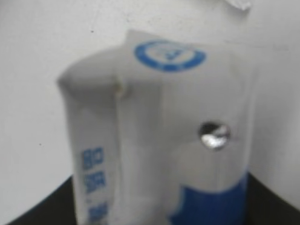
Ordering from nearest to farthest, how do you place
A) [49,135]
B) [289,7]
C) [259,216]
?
[259,216], [289,7], [49,135]

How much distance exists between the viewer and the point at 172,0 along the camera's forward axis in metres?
0.122

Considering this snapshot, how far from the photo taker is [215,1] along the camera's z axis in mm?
120

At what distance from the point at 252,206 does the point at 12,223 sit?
0.058 meters

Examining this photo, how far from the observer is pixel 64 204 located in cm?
7.8

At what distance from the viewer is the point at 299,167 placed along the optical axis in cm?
13.8

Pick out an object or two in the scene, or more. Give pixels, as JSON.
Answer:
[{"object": "carton", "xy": [162, 152]}]

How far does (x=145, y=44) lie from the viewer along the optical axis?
0.407 feet

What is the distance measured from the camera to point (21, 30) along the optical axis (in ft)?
0.427

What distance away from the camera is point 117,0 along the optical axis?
12.4cm

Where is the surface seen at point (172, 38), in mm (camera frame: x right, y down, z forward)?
(9, -31, 126)

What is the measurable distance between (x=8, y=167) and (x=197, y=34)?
0.109 metres

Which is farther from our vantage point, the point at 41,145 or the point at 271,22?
the point at 41,145

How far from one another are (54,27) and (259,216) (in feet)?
0.354

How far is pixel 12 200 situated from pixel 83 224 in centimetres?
9.4

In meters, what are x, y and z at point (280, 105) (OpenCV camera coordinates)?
(0.059, -0.003, 0.131)

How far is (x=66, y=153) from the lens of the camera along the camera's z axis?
14.4 centimetres

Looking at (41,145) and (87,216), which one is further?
(41,145)
